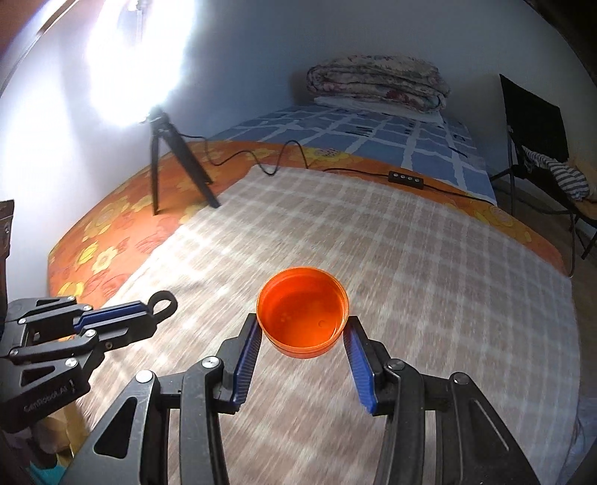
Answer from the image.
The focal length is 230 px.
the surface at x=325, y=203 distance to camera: 31.7 cm
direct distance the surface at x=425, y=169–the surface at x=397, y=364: 53.0 cm
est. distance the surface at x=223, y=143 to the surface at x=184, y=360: 61.2 cm
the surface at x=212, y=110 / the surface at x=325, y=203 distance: 75.6 cm
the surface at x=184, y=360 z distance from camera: 17.6 cm
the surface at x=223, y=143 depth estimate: 59.1 cm
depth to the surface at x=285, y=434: 13.5 cm
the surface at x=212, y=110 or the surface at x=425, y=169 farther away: The surface at x=212, y=110
